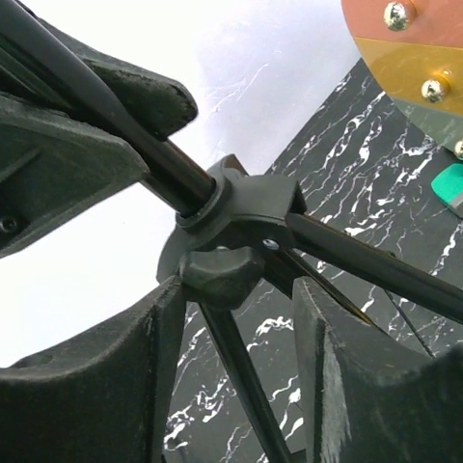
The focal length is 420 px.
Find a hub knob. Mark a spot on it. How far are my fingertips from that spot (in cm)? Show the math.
Where the fingertips would meet: pixel (237, 285), depth ≈ 14.9 cm
Hub knob: pixel (222, 272), depth ≈ 13.9 cm
Ahead = object depth - fingertip depth = 13.9 - 14.9 = -1.0 cm
Right of the fingertips ≈ -0.4 cm
Down from the fingertips ≈ -0.5 cm
Straight-line distance = √(ahead² + right² + down²) = √((-1.0)² + (-0.4)² + (-0.5)²) = 1.2 cm
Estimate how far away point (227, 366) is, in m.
0.192
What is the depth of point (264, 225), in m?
0.146
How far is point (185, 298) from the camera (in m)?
0.149
